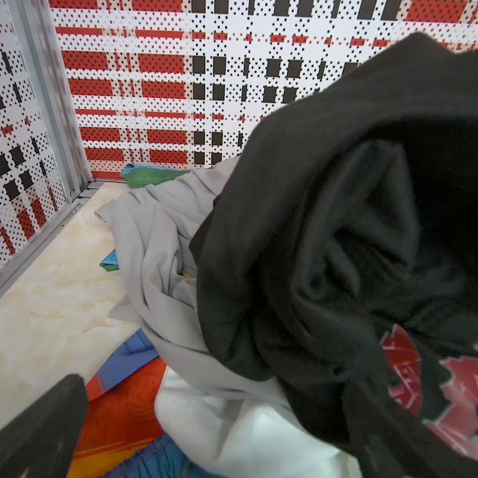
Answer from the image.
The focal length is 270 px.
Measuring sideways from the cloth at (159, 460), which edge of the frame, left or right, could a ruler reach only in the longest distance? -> Right.
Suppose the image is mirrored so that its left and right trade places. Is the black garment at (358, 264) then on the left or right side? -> Left.
